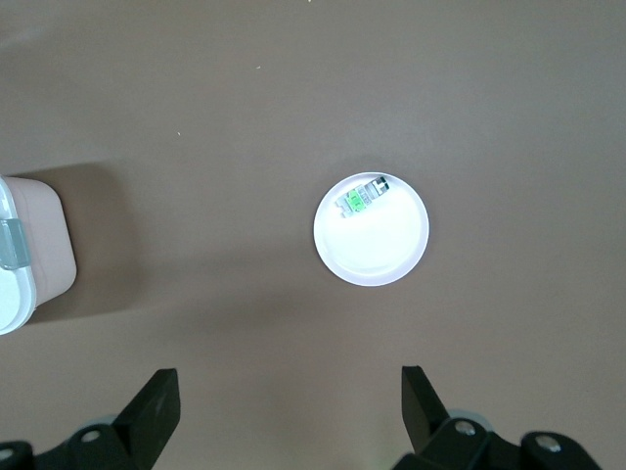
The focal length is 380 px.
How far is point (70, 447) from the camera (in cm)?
10.0
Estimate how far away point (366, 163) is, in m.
0.61
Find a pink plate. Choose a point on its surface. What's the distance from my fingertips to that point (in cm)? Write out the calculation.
Where the fingertips would meet: at (290, 374), depth ≈ 16.4 cm
Pink plate: at (377, 250), depth ≈ 62.7 cm
Forward = object depth − fingertip depth = 62.7 − 16.4 = 46.3 cm
Right of the fingertips ≈ 11.3 cm
Down from the fingertips ≈ -3.7 cm
Straight-line distance = √(forward² + right² + down²) = √(46.3² + 11.3² + (-3.7)²) = 47.8 cm
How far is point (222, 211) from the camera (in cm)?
63.2
